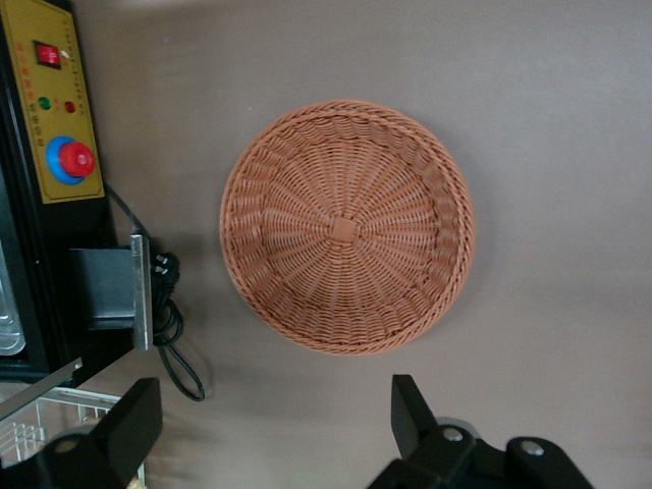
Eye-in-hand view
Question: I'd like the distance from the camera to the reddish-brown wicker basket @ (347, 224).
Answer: About 48 cm.

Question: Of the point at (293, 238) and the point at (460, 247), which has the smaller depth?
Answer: The point at (460, 247).

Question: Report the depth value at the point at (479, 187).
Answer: About 46 cm.

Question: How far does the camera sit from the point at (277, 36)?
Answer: About 46 cm.

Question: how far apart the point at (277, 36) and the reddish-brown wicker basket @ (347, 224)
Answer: About 24 cm.

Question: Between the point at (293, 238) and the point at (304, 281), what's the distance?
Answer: About 6 cm.

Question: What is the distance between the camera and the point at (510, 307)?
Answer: About 48 cm.

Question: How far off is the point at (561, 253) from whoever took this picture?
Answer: About 46 cm.

